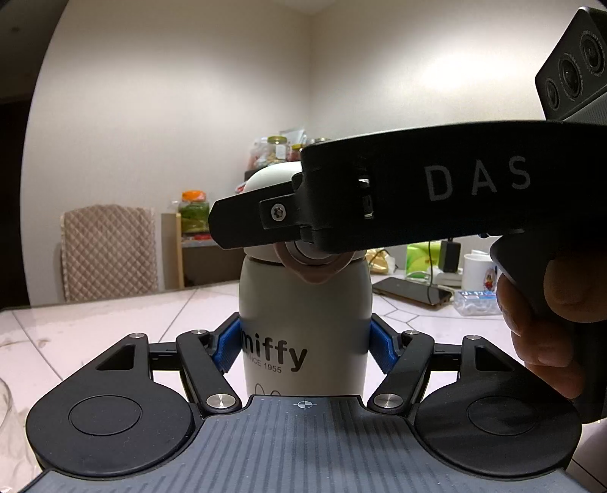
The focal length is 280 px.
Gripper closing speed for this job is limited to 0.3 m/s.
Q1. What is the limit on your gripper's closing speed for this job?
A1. The gripper's closing speed is limited to 0.3 m/s.

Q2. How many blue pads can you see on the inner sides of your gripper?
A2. There are two blue pads.

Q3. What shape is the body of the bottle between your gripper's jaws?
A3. The bottle's body is cylindrical.

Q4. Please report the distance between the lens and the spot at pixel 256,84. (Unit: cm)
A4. 139.4 centimetres

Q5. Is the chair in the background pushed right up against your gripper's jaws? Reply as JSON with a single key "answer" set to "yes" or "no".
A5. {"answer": "no"}

